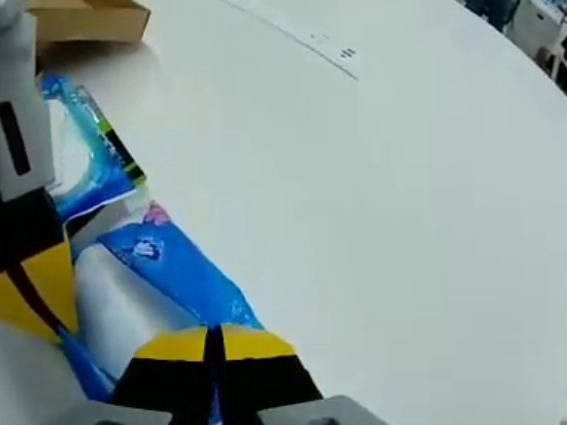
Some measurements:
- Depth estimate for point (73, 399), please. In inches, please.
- 5.3 in
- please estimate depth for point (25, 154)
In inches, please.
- 3.0 in
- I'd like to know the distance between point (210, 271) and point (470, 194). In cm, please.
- 25.2 cm
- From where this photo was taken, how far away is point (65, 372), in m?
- 0.142 m
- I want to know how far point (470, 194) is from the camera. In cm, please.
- 26.4 cm
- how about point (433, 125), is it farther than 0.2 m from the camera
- yes
